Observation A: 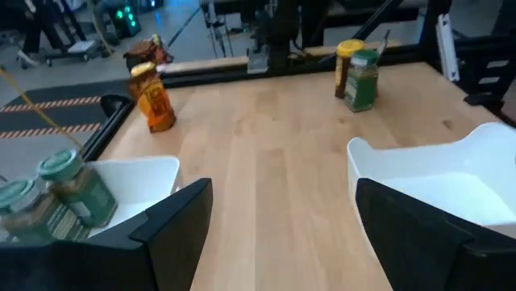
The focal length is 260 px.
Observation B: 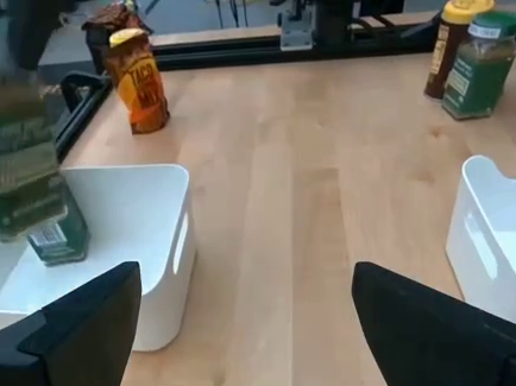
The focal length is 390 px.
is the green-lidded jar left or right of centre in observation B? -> Right.
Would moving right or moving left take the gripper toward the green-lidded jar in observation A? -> Left.
